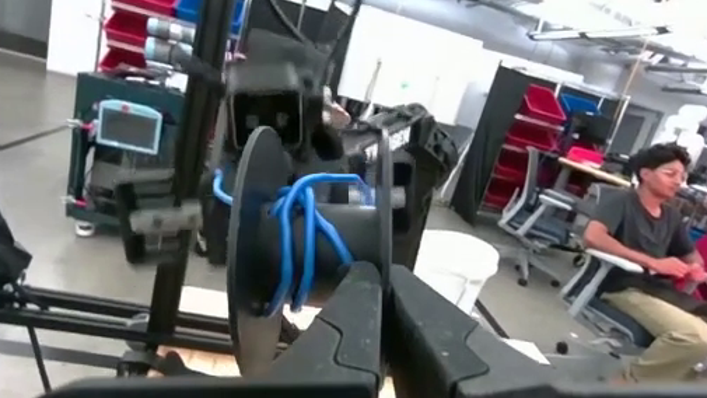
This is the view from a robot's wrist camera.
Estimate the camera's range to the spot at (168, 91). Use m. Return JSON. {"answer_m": 2.25}
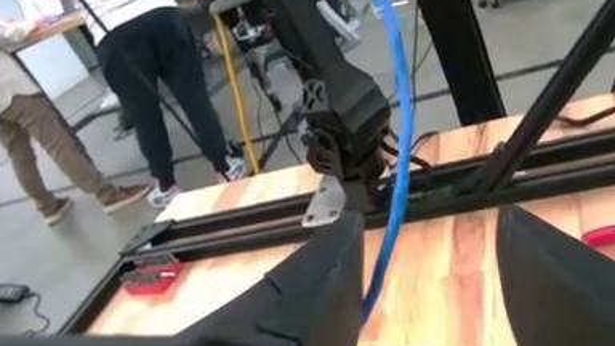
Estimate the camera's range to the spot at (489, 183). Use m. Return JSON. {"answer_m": 0.51}
